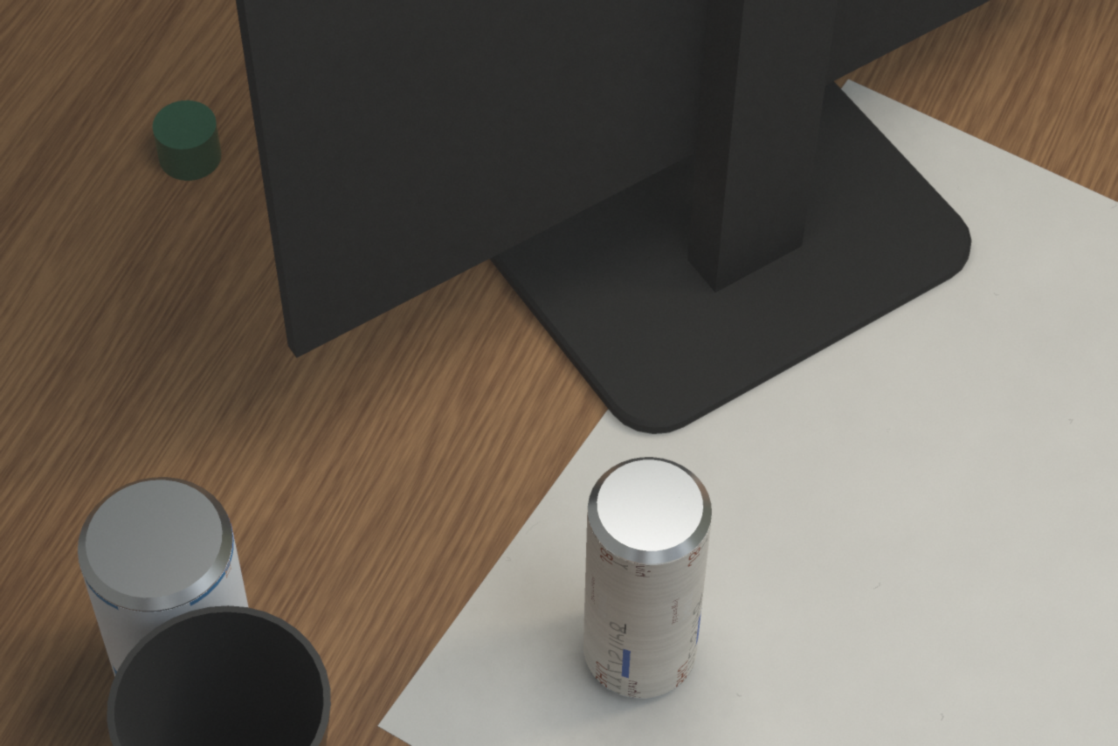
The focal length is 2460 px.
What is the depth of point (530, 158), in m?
1.12
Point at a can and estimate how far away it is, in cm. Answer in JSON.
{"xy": [645, 576], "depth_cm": 103.9}
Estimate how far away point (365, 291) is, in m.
1.12
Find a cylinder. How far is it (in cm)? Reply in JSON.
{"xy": [187, 140], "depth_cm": 129.1}
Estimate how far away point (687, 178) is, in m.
1.30
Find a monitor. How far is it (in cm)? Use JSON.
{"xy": [572, 121], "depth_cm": 111.8}
